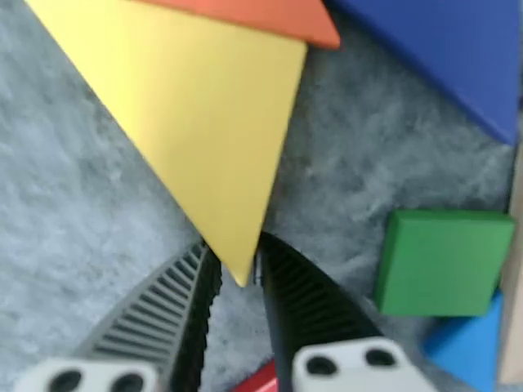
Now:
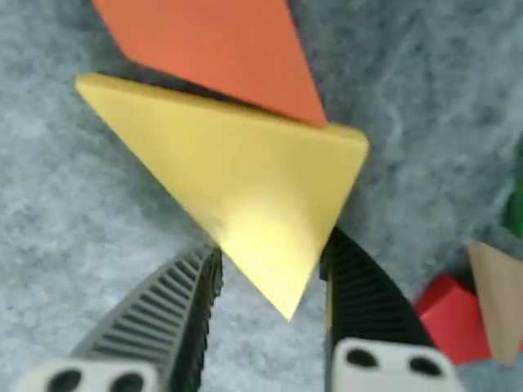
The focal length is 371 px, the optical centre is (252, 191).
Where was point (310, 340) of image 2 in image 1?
hidden
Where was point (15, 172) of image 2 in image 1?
out of view
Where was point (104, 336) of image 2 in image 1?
on the gripper
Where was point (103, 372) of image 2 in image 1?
on the gripper
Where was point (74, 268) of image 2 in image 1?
out of view
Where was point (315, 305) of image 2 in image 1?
hidden
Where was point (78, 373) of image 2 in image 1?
on the gripper
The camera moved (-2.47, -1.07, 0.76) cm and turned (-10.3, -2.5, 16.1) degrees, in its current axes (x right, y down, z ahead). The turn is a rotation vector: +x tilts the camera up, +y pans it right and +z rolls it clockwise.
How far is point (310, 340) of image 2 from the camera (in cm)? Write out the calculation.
Match in image 1: hidden, so can't triangulate
Depth by eye ≈ 14.0 cm
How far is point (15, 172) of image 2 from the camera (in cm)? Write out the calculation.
Match in image 1: out of view, so can't triangulate
Depth by eye ≈ 9.4 cm
